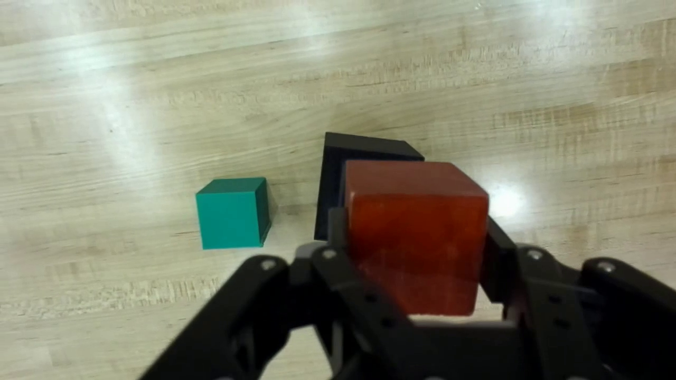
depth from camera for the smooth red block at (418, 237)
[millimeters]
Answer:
141 millimeters
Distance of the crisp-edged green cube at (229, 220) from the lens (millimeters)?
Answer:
286 millimeters
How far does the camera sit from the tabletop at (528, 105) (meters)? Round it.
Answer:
0.31 meters
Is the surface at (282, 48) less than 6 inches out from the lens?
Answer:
No
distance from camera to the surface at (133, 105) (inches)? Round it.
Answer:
12 inches
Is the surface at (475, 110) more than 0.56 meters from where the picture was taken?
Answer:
No
